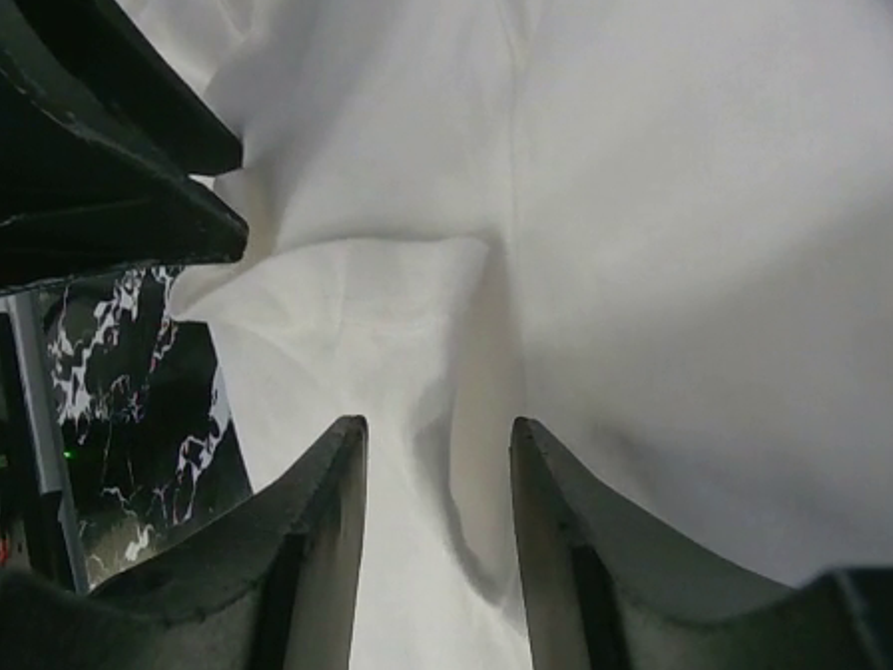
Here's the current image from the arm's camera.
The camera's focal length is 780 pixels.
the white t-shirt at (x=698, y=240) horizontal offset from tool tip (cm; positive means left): -5
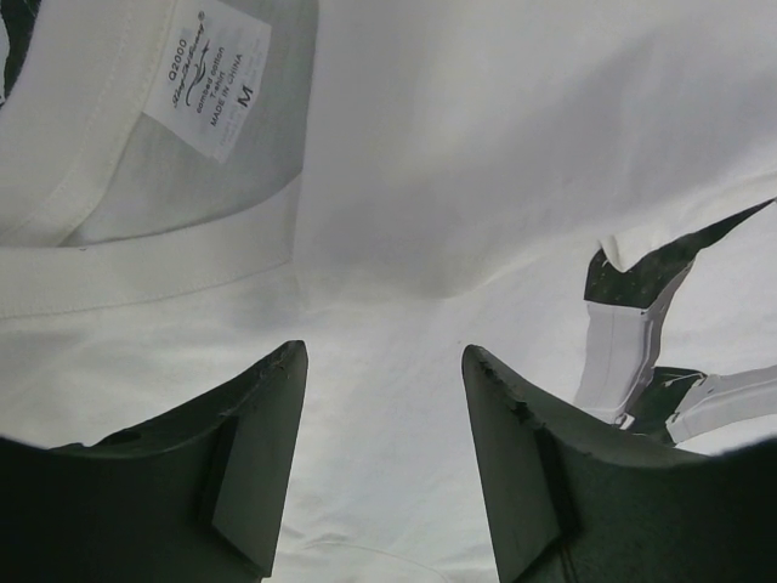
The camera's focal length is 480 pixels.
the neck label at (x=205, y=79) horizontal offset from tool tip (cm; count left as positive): +4
